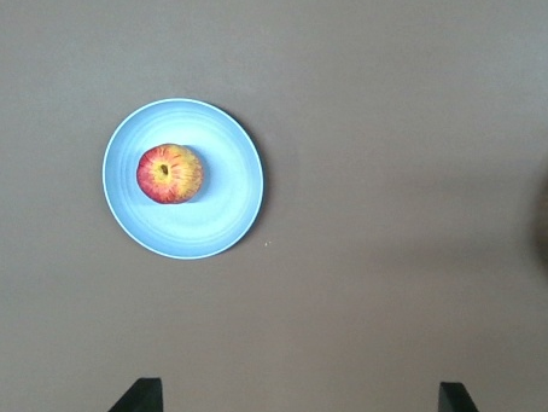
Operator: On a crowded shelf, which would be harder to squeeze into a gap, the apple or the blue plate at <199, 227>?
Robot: the blue plate
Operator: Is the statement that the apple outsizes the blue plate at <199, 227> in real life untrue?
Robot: yes
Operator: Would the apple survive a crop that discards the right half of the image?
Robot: yes
